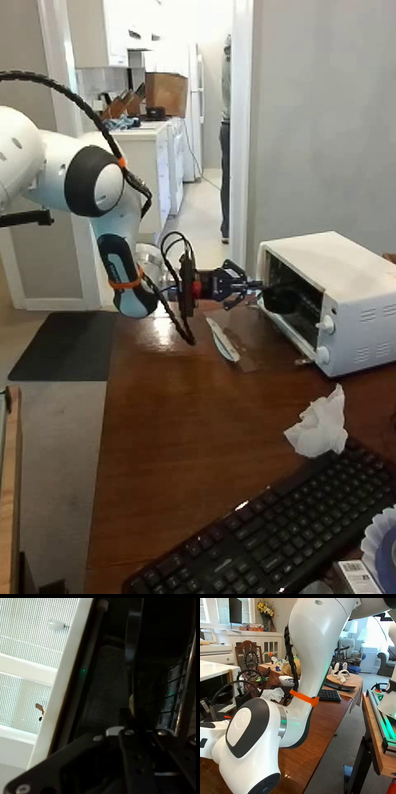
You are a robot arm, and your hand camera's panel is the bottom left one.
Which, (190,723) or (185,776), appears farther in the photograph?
(190,723)

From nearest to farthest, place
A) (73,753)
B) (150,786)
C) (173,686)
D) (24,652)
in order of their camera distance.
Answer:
(150,786)
(73,753)
(173,686)
(24,652)

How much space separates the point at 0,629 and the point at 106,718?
7.079ft

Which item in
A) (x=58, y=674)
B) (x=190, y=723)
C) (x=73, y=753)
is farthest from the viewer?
(x=190, y=723)

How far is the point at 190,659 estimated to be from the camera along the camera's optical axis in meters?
0.331

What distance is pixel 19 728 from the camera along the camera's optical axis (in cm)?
226.4

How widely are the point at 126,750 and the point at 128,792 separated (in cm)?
2.9

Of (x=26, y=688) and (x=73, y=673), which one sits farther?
(x=26, y=688)

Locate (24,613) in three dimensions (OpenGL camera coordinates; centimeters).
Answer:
(-73.1, 81.5, -219.7)

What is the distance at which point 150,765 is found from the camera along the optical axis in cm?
9.3

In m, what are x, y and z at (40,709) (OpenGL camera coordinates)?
(-0.573, -0.139, -2.219)

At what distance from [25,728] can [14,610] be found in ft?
3.872

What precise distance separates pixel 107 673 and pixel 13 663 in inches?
79.69

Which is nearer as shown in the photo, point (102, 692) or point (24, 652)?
point (102, 692)

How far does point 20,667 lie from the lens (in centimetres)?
226.1

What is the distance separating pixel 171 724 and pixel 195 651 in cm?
11.1

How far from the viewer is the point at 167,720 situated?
1.127ft

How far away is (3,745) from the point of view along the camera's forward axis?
2219 millimetres

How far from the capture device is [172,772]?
0.098m

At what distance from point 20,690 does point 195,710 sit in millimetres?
2182

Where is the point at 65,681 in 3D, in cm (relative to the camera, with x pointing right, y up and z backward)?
(-3.2, 1.5, -22.0)

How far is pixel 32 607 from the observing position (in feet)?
7.181

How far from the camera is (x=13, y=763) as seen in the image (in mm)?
2229
